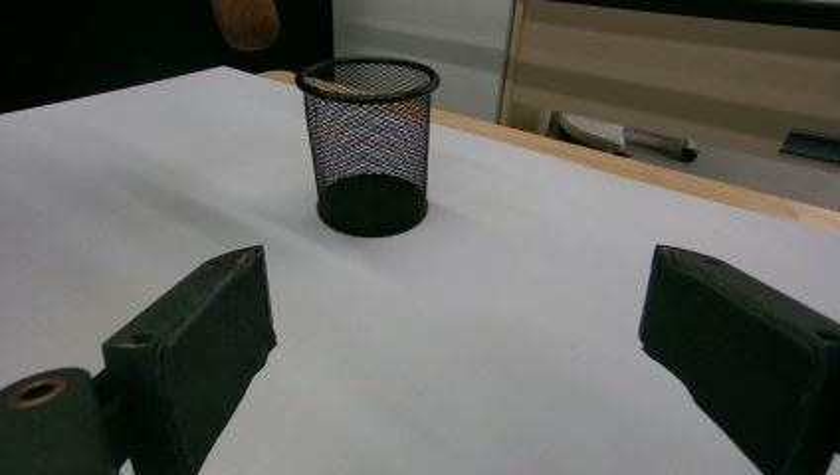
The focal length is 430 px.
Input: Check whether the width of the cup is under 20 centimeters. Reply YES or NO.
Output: YES
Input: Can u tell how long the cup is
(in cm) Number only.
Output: 13
